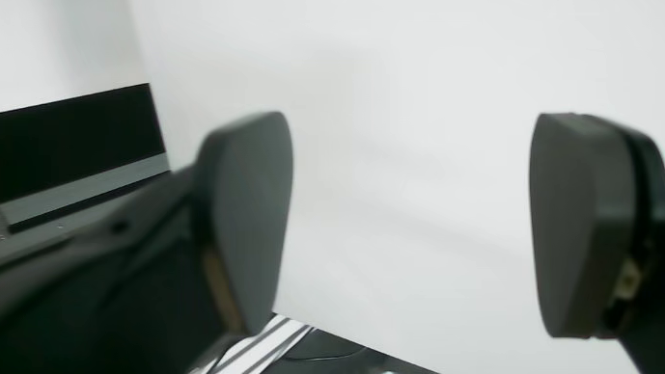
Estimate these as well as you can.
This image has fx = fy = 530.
- The spot at pixel <447, 27> and the spot at pixel <648, 163>: which of them is farther from the lens?
- The spot at pixel <447, 27> is further away.
- Quick one: depth of the spot at pixel <491, 147>? No need to be exact.
- Somewhere near 22 cm.
- Please verify whether the lens is less than 15 cm from the spot at pixel <310, 38>. Answer yes or no.
- No.
- Depth-wise, the spot at pixel <86, 16> or the spot at pixel <388, 130>: which comes first?
- The spot at pixel <388, 130>.
- quick q: the spot at pixel <378, 0> under 39 cm from the cam? Answer yes or no.
- Yes.
- How far apart are the spot at pixel <447, 27> and the spot at pixel <86, 16> in real space, point to point? No need to be exact.
- I get 43 cm.
- Between the spot at pixel <648, 163> and the spot at pixel <491, 147>, what's the distance? No need to be exact.
- 15 cm or so.
- What is the direct line distance between the spot at pixel <310, 38> and the spot at pixel <388, 130>? No need to be exact.
- Around 7 cm, point to point.
